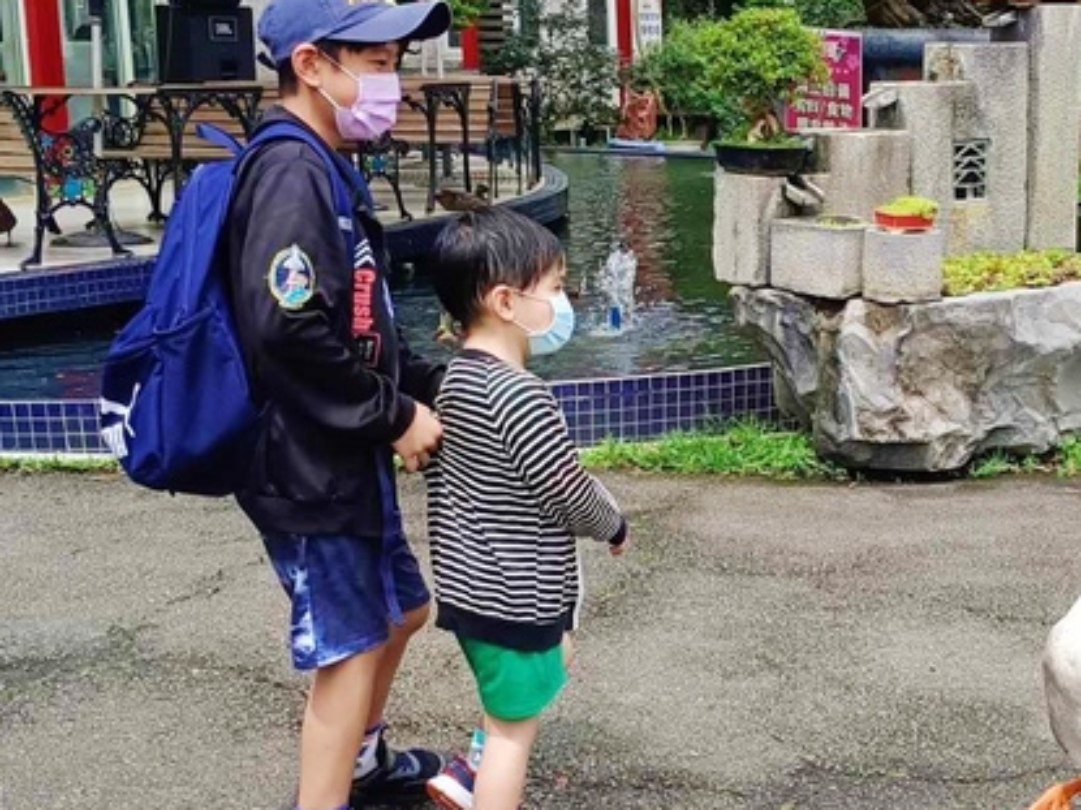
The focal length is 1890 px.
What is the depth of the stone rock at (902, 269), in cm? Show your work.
Opposite edges: (860, 264), (943, 264)
Real size ≈ 28.3 cm
Size in pixels = 943 − 860 = 83 px
Depth = focal length × real size ÷ size in pixels = 1890 × 28.3 ÷ 83 = 644.4 cm
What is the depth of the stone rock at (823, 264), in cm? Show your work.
Opposite edges: (768, 257), (862, 257)
Real size ≈ 32.9 cm
Size in pixels = 862 − 768 = 94 px
Depth = focal length × real size ÷ size in pixels = 1890 × 32.9 ÷ 94 = 661.5 cm
